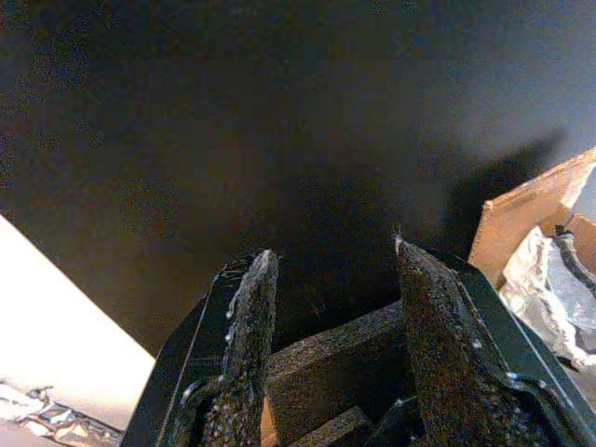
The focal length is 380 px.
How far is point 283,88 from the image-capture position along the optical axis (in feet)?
0.62

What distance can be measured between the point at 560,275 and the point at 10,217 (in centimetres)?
40.2

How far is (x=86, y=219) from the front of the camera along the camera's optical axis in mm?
183

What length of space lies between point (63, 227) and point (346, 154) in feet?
0.52

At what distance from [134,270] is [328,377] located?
192 mm

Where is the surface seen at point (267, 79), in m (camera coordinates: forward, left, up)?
(0.181, 0.016, 0.068)

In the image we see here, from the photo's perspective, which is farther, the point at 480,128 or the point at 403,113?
the point at 480,128

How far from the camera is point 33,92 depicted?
0.465ft

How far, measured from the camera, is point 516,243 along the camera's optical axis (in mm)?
370

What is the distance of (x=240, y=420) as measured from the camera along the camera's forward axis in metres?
0.07

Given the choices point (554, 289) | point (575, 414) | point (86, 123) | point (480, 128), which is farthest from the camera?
point (554, 289)

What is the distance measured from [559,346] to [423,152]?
236 millimetres

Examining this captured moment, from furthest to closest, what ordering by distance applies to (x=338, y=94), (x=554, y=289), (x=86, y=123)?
(x=554, y=289), (x=338, y=94), (x=86, y=123)

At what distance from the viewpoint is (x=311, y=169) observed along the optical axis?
0.23m

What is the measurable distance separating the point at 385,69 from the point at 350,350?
0.22m

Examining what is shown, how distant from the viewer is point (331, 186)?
9.60 inches

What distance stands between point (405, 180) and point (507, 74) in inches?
3.87

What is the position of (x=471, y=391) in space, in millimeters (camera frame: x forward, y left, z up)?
(63, -28, -28)

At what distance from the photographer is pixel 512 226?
1.126ft

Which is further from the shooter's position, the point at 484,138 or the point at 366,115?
the point at 484,138

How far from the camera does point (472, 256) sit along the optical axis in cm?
34.1

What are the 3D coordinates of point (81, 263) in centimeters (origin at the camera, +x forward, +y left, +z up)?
(19.8, 11.5, -2.1)

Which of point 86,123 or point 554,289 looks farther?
point 554,289
